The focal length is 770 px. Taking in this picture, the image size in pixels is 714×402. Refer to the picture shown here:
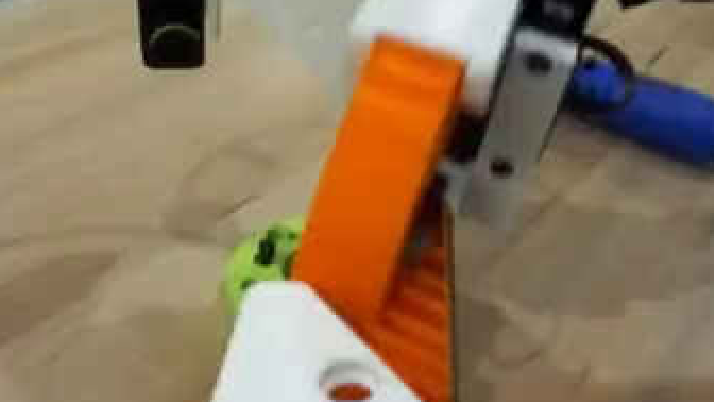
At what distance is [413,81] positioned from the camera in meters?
0.132

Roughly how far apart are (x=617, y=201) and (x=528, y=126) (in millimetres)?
304

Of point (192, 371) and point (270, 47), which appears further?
point (270, 47)

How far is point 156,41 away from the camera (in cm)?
24.2

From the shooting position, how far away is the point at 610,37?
66.0 cm

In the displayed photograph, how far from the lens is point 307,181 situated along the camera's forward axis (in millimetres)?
461

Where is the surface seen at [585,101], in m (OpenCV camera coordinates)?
(0.156, -0.068, 0.513)

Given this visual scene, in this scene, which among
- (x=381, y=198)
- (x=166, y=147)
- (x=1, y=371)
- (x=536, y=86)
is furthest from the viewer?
(x=166, y=147)

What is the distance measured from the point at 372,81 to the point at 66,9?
0.547m

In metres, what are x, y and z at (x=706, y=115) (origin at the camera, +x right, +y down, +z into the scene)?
(0.234, -0.057, 0.493)

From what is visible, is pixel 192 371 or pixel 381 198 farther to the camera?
pixel 192 371

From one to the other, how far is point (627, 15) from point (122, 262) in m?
0.519

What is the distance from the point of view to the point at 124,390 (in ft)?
1.120

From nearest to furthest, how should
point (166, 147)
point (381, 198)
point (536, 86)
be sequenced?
point (381, 198) < point (536, 86) < point (166, 147)

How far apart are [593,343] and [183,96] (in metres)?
0.311

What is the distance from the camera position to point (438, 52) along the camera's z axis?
139 mm

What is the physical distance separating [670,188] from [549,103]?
33.7 cm

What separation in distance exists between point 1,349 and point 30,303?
0.028 meters

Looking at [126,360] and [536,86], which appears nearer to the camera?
[536,86]

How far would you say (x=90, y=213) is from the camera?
0.429m

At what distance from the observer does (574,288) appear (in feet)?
1.331

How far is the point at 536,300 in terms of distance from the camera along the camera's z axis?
0.397 m

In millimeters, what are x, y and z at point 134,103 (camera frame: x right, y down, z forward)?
(-141, -63, 518)
